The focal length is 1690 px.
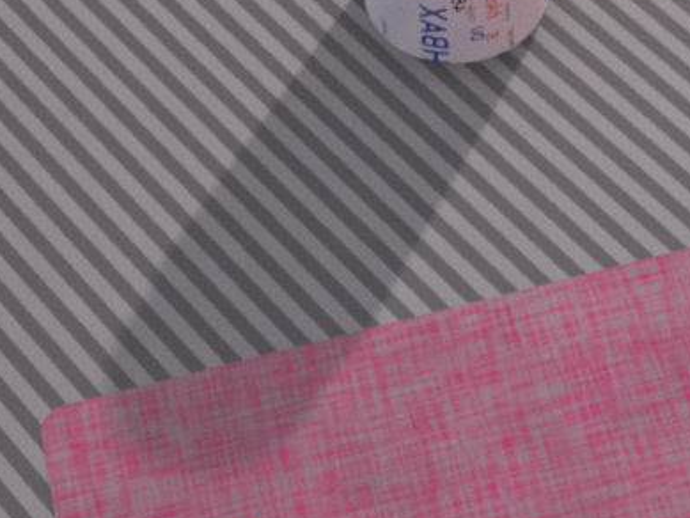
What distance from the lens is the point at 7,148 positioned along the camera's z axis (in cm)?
72.2

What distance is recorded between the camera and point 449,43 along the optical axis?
703 millimetres

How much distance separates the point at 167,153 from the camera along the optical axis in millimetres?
713

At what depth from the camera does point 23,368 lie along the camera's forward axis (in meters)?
0.67
